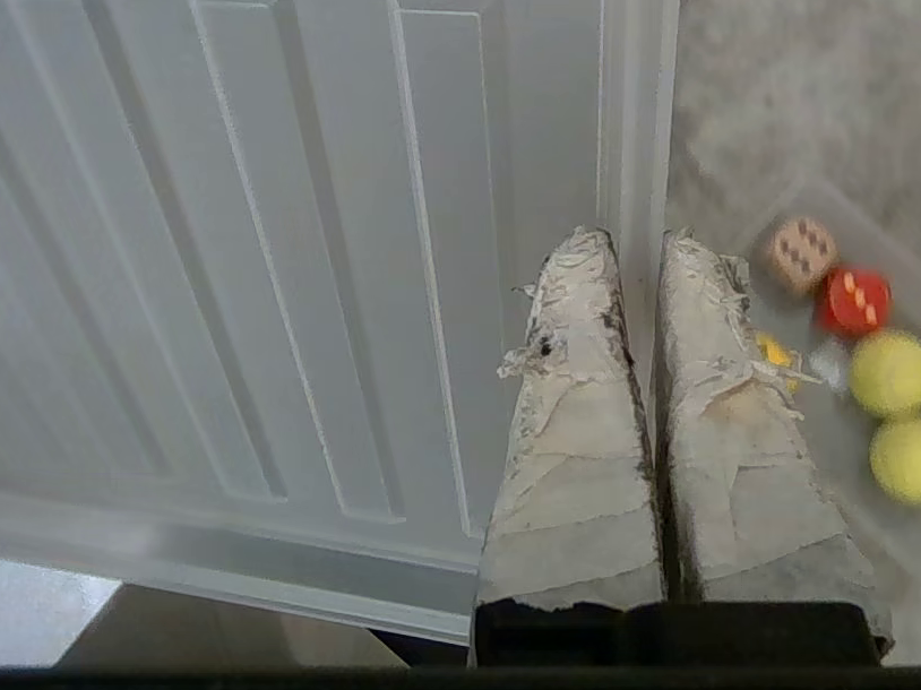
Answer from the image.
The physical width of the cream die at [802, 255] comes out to 5.4 centimetres.
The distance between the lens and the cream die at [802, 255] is 57.5 centimetres.
